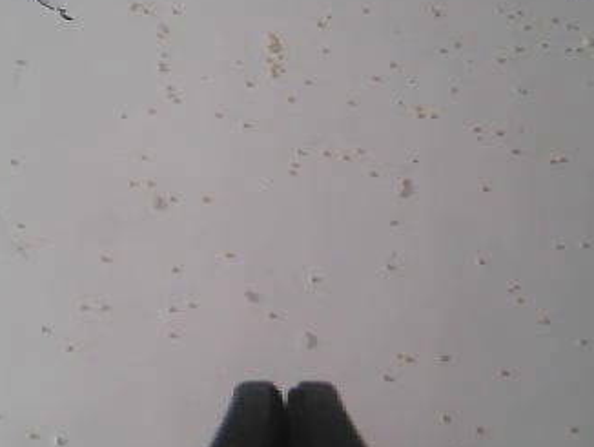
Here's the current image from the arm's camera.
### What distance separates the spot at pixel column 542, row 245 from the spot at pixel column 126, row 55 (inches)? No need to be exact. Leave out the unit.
6

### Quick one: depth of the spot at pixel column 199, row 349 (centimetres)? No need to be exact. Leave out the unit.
28

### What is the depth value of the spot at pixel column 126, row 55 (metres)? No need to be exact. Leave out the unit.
0.30

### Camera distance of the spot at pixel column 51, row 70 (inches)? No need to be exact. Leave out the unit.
12

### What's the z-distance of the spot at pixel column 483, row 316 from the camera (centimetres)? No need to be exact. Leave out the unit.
29

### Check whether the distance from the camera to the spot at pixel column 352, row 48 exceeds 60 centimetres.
no

